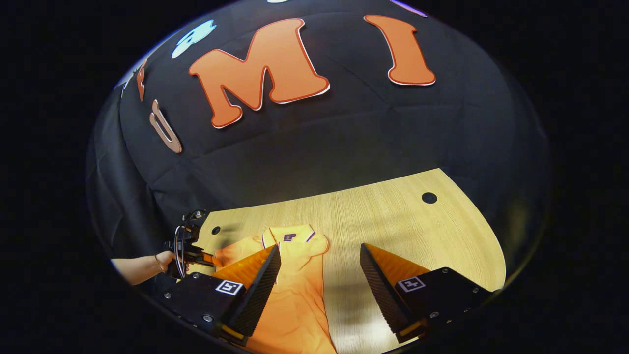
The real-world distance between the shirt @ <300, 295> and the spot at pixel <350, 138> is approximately 47.6 cm.
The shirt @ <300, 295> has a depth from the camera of 26.8 cm.
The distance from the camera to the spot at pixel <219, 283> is 6.2 cm.
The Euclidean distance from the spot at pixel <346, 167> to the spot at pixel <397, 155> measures 17.7 cm.
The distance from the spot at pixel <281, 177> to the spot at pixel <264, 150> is 12.9 cm.
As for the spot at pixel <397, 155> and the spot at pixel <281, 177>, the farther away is the spot at pixel <281, 177>.
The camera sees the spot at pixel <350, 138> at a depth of 42.3 cm.
